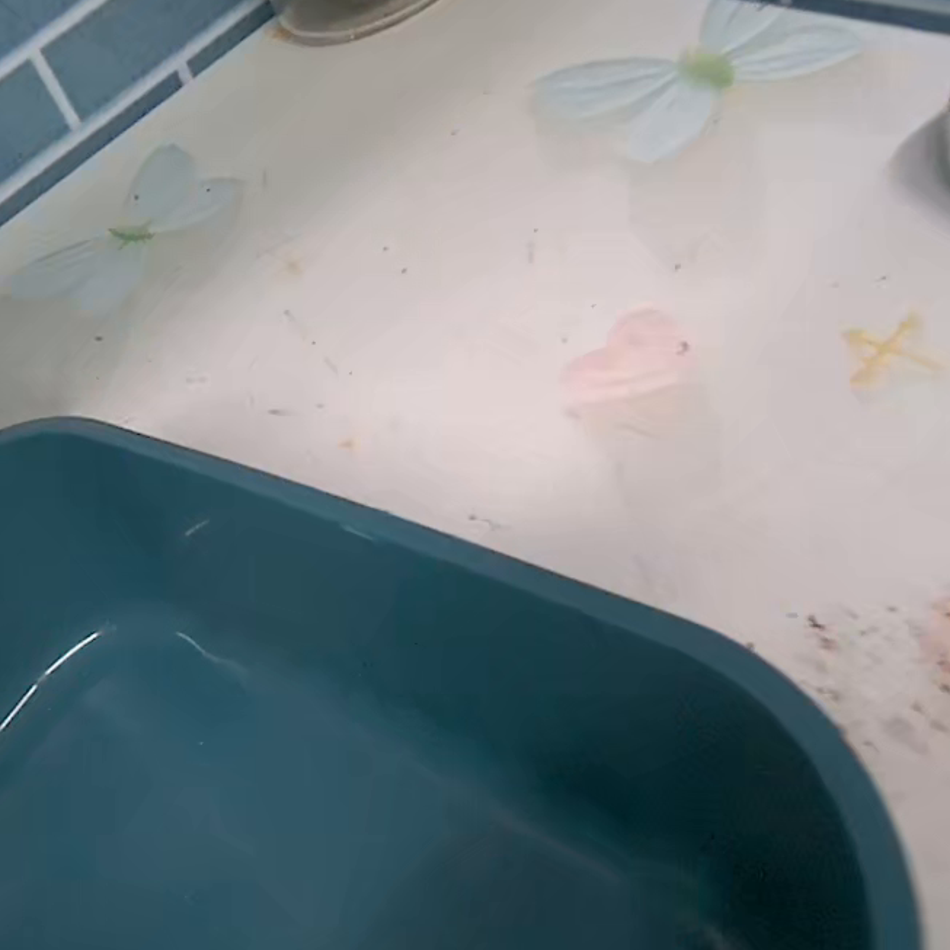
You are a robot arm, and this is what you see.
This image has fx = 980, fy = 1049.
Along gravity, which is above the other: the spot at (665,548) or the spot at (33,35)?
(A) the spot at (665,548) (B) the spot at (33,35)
B
